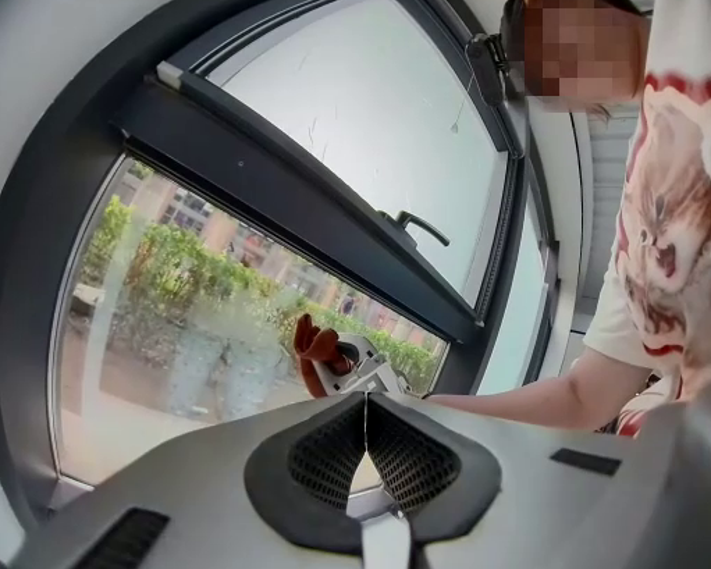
Looking through the camera, point (309, 138) is about 294 mm away.
The distance from the camera to point (541, 212) is 1421 mm.
The direct distance between point (309, 138) and point (217, 292) works out to 287 mm.
As the crow flies, point (541, 212) to point (201, 169) is 2241 mm.
Ranking point (394, 201) and point (292, 125) by depth, the farther comes out as point (394, 201).
